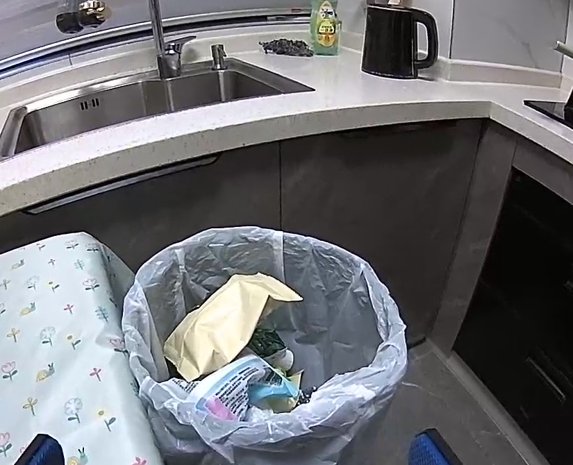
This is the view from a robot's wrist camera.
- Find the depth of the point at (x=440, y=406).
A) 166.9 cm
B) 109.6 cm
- B)
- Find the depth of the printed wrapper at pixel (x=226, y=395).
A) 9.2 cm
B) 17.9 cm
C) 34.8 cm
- C)
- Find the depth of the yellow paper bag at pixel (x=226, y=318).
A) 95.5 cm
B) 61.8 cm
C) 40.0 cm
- C)
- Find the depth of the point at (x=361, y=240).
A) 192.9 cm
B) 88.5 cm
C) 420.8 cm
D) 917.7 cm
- B)
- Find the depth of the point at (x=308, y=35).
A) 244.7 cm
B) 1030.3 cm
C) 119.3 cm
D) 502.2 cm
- C)
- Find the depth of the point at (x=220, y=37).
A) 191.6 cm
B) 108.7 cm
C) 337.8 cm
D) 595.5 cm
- B)
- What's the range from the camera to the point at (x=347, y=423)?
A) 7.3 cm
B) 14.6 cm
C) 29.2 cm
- C)
